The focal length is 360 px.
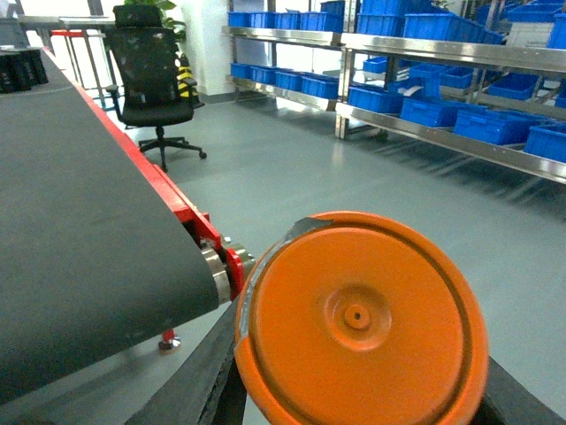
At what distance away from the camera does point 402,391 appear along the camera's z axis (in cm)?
6.1

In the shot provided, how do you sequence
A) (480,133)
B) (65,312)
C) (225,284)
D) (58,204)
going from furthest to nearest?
(480,133), (58,204), (225,284), (65,312)

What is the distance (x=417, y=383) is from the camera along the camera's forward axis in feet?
0.202

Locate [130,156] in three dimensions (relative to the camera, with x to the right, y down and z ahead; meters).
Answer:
(-0.361, -0.147, 0.807)

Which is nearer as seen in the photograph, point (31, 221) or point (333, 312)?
point (333, 312)

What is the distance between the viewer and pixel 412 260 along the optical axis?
0.066 m

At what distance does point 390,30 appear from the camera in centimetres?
258.5

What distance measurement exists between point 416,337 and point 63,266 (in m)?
0.504

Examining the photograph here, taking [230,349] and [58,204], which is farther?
[58,204]

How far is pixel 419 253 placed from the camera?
67 mm

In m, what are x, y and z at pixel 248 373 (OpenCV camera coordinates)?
(-0.007, 0.028, 0.064)

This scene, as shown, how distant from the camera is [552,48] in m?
1.890

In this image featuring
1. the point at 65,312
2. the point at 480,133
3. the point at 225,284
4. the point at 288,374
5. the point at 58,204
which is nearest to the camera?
the point at 288,374

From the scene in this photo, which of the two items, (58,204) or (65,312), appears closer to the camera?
(65,312)

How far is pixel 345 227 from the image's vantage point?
0.068m

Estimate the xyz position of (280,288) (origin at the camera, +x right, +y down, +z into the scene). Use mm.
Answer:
(-2, 13, 67)

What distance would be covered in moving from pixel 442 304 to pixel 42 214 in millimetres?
660

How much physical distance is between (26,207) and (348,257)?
27.13 inches

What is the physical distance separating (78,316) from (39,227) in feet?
0.725

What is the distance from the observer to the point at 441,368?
6.2 cm

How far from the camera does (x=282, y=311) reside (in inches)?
2.61

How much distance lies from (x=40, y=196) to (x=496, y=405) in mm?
744

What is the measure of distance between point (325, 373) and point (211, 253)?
448 millimetres
